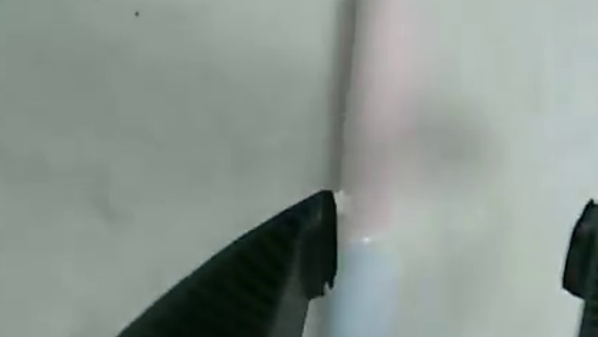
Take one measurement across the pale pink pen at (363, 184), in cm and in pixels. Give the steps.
True size ~ 1.4 cm
Opposite edges: (343, 183), (401, 188)
Size in pixels = sqrt((401 - 343)**2 + (188 - 183)**2) = 58 px
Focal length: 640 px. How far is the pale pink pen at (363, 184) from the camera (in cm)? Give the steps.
Distance from the camera = focal length * true size / size in pixels = 640 * 1.4 / 58 = 15.4 cm
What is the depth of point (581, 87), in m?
0.148
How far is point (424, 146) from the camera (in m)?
0.149
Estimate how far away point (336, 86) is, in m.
0.147
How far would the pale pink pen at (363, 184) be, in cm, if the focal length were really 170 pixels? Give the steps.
Distance from the camera = focal length * true size / size in pixels = 170 * 1.4 / 58 = 4.1 cm
